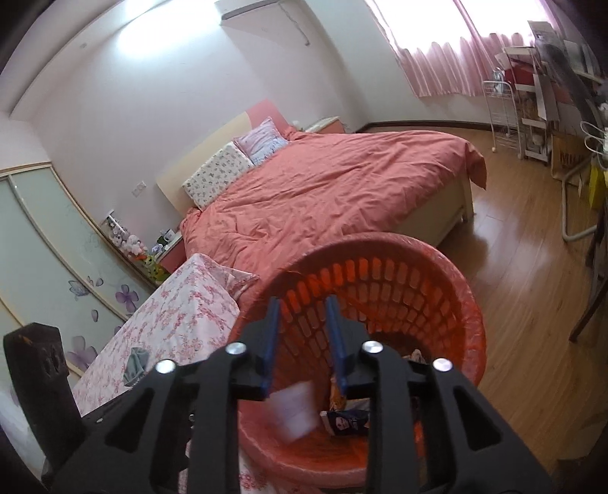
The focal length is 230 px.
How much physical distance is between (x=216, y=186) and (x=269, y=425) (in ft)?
7.086

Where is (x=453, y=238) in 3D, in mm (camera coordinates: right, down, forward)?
(769, -48, 1013)

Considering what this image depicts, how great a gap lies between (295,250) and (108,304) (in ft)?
5.967

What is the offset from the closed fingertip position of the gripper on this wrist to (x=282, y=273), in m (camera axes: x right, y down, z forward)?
(-0.028, -0.002, 0.183)

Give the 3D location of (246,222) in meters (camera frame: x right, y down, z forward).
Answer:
(-0.307, -0.137, 1.240)

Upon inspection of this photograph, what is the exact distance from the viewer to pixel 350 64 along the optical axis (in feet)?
7.174

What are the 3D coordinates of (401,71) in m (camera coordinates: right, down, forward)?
(1.036, -1.848, 1.755)

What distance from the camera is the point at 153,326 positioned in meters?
0.394

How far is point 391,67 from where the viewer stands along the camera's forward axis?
1818 mm

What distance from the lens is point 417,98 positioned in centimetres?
188.9

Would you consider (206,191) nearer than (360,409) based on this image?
No

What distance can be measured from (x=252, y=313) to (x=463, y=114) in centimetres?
246.6

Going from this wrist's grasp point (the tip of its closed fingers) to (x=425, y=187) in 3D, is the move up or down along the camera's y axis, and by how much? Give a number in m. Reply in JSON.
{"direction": "up", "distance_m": 0.250}

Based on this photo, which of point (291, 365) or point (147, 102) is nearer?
point (291, 365)

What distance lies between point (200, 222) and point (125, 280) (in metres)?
1.121

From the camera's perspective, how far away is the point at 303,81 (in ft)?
7.530

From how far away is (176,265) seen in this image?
2080 mm

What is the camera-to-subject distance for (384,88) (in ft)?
6.981

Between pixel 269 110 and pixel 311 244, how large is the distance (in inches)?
83.66

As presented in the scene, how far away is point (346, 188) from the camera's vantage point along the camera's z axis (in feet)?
2.932

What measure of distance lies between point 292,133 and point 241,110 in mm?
641

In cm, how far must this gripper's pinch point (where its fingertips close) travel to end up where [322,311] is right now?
23.9

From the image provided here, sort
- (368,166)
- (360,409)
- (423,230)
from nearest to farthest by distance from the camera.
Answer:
(360,409) < (423,230) < (368,166)

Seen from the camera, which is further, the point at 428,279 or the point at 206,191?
the point at 206,191

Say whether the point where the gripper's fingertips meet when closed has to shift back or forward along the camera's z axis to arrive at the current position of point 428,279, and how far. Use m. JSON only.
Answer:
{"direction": "forward", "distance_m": 0.092}

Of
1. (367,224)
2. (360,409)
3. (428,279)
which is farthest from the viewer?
(367,224)

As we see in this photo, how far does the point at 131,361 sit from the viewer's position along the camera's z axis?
11.36 inches
